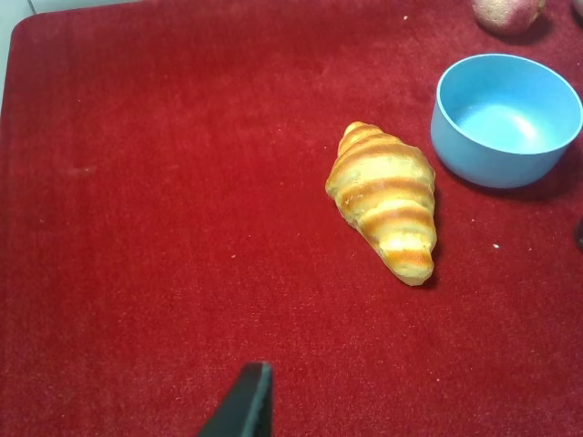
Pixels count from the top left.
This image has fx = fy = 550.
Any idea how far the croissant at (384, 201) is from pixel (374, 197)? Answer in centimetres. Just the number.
0.8
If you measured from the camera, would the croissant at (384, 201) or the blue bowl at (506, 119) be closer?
croissant
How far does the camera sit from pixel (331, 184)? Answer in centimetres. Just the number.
40.0
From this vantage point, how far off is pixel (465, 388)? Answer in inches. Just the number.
13.5
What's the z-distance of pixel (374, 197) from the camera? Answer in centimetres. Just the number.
38.1
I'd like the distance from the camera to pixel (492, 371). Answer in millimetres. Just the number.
349
